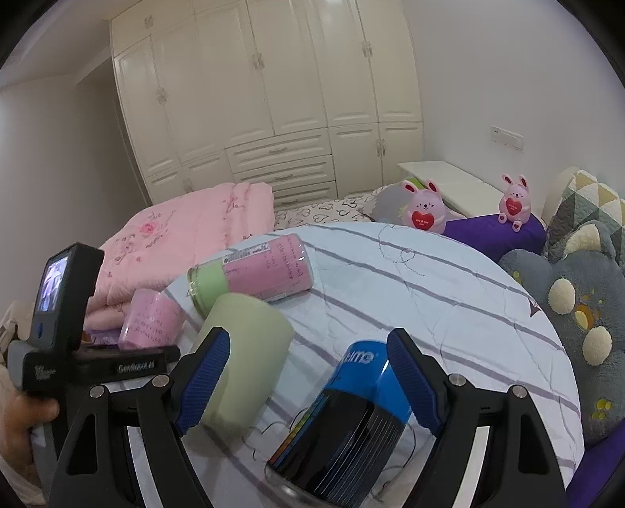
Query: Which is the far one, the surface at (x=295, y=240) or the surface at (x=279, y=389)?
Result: surface at (x=295, y=240)
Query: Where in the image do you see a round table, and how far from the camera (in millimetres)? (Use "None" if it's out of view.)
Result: (x=450, y=297), 234mm
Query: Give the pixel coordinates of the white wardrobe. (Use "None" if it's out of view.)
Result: (x=272, y=95)
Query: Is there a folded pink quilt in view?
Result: yes
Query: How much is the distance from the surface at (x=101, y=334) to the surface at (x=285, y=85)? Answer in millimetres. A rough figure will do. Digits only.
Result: 1832
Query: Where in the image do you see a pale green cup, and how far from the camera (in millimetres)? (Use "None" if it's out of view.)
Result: (x=244, y=361), 154mm
